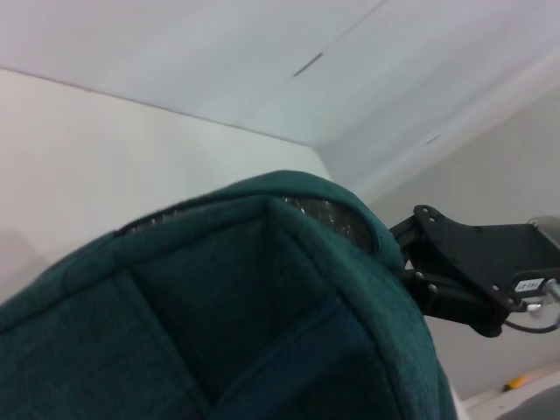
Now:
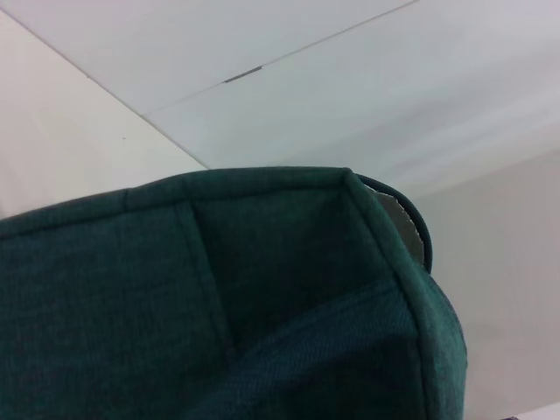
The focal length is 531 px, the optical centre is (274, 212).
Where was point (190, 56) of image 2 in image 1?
[254, 71]
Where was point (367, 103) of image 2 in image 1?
[436, 43]
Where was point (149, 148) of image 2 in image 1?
[244, 151]
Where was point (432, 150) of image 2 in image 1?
[531, 55]
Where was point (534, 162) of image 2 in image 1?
out of view
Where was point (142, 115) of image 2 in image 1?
[232, 125]
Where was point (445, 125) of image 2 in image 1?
[534, 30]
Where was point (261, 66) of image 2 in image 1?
[321, 53]
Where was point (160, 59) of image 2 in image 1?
[231, 82]
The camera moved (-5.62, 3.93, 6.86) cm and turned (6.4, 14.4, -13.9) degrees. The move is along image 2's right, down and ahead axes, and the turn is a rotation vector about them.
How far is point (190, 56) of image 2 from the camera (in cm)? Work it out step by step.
Same point in image 1: (254, 71)
Lens distortion: small
Without the rotation = (254, 71) rotated by (-6.4, -14.4, 13.9) degrees = (148, 112)
Shift in y = 112 - 56 = 56 px
Pixels from centre = 112 - 212 = -100 px
Depth = (focal length × move down - pixels from centre × move ahead) / shift = (531 × 3.93 - (-100) × 6.86) / 56 = (2086.83 - (-686)) / 56 = 2772.83 / 56 = 49.5 cm
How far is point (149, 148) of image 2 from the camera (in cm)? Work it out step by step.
Same point in image 1: (244, 151)
Lens distortion: small
Without the rotation = (244, 151) rotated by (-6.4, -14.4, 13.9) degrees = (116, 187)
Shift in y = 187 - 148 = 39 px
Pixels from centre = 187 - 212 = -25 px
Depth = (focal length × move down - pixels from centre × move ahead) / shift = (531 × 3.93 - (-25) × 6.86) / 39 = (2086.83 - (-171.5)) / 39 = 2258.33 / 39 = 57.9 cm
